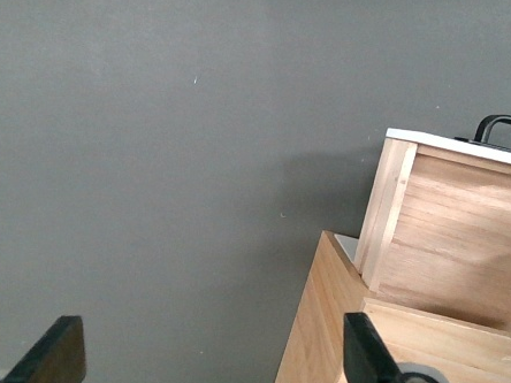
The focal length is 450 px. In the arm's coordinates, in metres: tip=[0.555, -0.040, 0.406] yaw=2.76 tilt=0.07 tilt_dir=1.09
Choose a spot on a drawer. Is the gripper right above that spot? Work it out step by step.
Drawer: pixel (482, 238)
Spot straight below the gripper: (238, 174)
Offset right in the image ≈ 0.257 m
Offset up in the image ≈ -0.054 m
Image right, in the arm's axes = (cos(yaw), sin(yaw)) = (cos(2.76), sin(2.76)) = (-0.928, 0.372)
Image up, in the arm's axes = (-sin(yaw), cos(yaw)) = (-0.372, -0.928)
Move = offset right × image right + offset up × image up = 0.257 × (-0.928, 0.372) + (-0.054) × (-0.372, -0.928) = (-0.218, 0.146) m
Goal = tip + move = (0.555, -0.040) + (-0.218, 0.146) = (0.337, 0.106) m
Length of the move = √((-0.218)² + 0.146²) = 0.262 m
Lined up (within 0.02 m)? 0.262 ≥ 0.02, so no
